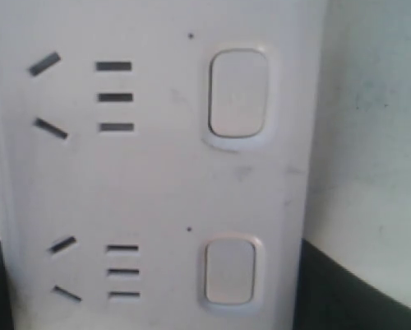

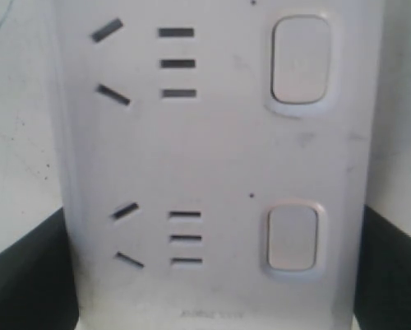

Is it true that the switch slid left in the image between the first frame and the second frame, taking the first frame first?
No.
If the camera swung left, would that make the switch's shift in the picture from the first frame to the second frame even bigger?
Yes.
